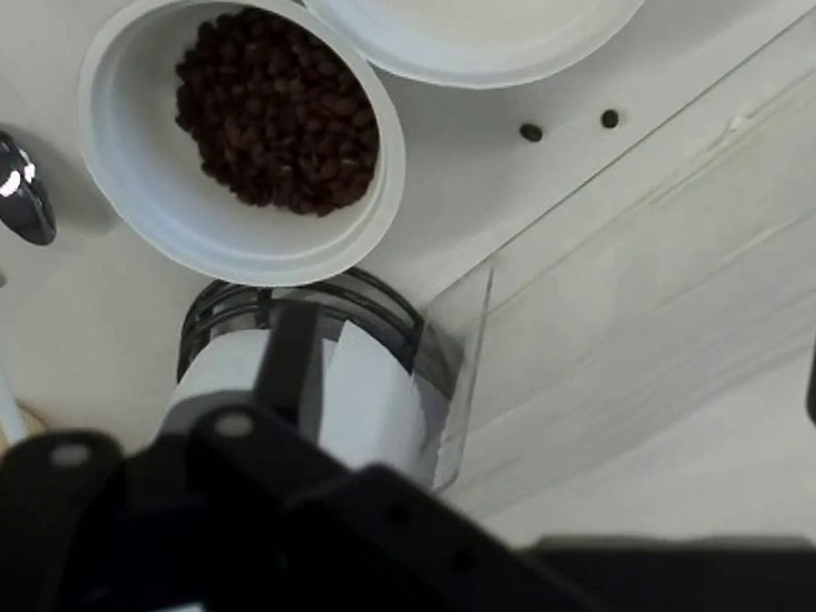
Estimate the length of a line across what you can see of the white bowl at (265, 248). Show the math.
True size: about 15.2 cm
Edge pixels: (81, 137), (401, 137)
Size in pixels = 401 - 81 = 320 px
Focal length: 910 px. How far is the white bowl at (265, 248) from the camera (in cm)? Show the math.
Distance = focal length * true size / size in pixels = 910 * 15.2 / 320 = 43.2 cm
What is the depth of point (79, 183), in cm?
53.4
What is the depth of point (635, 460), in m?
0.338
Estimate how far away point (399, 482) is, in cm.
9.6
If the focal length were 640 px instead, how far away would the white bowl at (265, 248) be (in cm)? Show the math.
Distance = focal length * true size / size in pixels = 640 * 15.2 / 320 = 30.4 cm
